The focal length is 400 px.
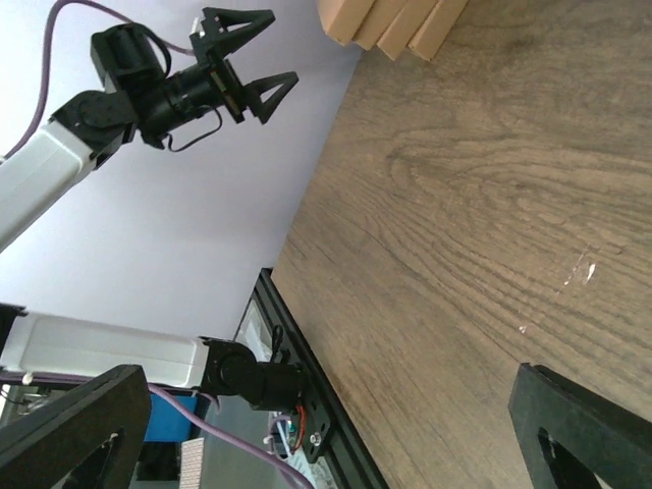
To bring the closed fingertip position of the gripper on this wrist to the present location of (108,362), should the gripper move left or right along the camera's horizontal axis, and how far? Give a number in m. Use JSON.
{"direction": "left", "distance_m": 0.235}

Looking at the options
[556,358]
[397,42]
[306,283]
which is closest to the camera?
[556,358]

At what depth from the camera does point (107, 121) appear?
1.423ft

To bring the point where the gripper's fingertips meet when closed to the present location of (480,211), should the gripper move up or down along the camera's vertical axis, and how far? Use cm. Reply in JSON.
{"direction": "up", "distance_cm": 6.5}

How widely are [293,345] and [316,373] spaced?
0.257 feet

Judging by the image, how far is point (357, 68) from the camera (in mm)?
650

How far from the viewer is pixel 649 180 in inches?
9.82

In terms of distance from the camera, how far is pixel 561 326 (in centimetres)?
27.4

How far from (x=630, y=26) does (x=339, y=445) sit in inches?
18.28

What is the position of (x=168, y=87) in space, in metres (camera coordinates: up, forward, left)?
(0.189, 0.475, 0.187)

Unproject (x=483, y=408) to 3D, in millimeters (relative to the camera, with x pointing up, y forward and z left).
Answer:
(-129, 310, -125)

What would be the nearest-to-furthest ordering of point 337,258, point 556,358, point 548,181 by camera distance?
point 556,358 < point 548,181 < point 337,258

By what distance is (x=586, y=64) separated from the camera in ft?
1.00

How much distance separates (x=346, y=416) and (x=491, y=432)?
0.20 m

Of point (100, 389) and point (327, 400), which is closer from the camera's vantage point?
point (100, 389)

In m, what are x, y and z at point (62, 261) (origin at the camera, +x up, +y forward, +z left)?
(-0.029, 0.666, 0.442)

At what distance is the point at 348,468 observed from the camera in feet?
1.39

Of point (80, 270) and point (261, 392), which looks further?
point (80, 270)

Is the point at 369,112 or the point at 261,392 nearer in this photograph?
the point at 261,392

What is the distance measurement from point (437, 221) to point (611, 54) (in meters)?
0.19

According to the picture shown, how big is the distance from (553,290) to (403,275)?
0.541 feet

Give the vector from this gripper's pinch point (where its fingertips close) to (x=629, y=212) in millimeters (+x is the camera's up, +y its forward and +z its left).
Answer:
(55, 160, -197)

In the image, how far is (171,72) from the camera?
620 millimetres

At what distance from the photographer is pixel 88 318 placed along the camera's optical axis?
71.8 cm

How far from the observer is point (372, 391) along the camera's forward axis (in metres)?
0.43

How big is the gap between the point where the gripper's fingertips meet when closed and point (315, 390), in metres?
0.44

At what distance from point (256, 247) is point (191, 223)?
133mm
